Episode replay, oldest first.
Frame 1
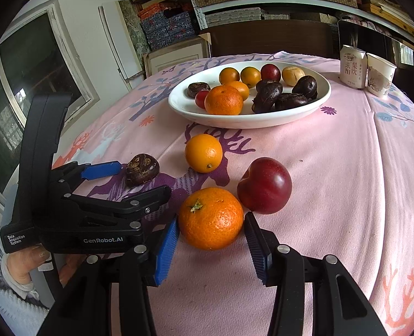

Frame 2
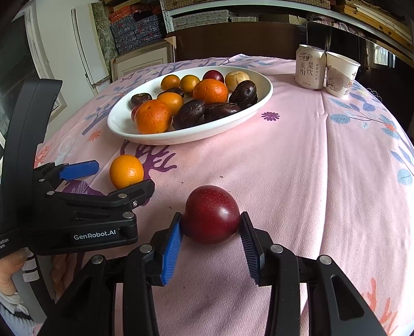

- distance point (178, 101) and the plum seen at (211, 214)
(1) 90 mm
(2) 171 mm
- (2) 171 mm
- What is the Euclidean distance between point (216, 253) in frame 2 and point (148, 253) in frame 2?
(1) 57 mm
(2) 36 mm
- (1) 57 mm
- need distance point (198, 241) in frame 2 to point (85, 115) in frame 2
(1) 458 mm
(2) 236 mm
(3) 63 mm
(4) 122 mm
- (1) 458 mm
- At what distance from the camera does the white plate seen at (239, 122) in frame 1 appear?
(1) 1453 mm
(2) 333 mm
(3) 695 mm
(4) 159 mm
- (4) 159 mm
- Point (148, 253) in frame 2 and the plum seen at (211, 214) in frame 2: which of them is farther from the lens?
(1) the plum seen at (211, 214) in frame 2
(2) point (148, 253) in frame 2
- (1) the plum seen at (211, 214) in frame 2
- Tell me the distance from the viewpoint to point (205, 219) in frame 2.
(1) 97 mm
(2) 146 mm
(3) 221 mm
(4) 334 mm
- (1) 97 mm
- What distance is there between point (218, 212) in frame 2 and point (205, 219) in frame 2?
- 9 mm
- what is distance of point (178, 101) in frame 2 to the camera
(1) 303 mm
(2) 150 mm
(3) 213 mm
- (3) 213 mm
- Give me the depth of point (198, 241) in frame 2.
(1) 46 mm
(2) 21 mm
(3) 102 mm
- (3) 102 mm
